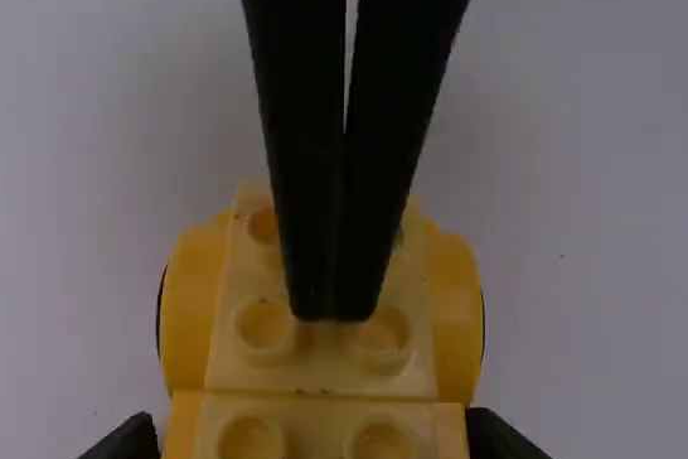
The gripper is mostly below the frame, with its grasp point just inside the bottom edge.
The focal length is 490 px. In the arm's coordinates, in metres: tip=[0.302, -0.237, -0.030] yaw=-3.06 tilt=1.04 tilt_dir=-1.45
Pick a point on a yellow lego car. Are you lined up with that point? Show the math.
Yellow lego car: at (314, 375)
Spot straight below the gripper: (312, 438)
Gap right in the image: about 0.002 m
Gap up in the image: about 0.000 m
Image right, in the arm's axes = (cos(yaw), sin(yaw)) = (cos(-3.06), sin(-3.06)) = (-0.997, -0.082)
Image up, in the arm's axes = (-sin(yaw), cos(yaw)) = (0.082, -0.997)
Move = gap right * image right + gap up * image up = 0.002 * (-0.997, -0.082) + 0.000 * (0.082, -0.997) = (-0.002, 0.000) m
Goal = tip + move = (0.302, -0.237) + (-0.002, 0.000) = (0.300, -0.237) m
Length of the move = sqrt((-0.002)^2 + 0.000^2) = 0.002 m
Lined up (within 0.02 m)? 0.002 < 0.02, so yes
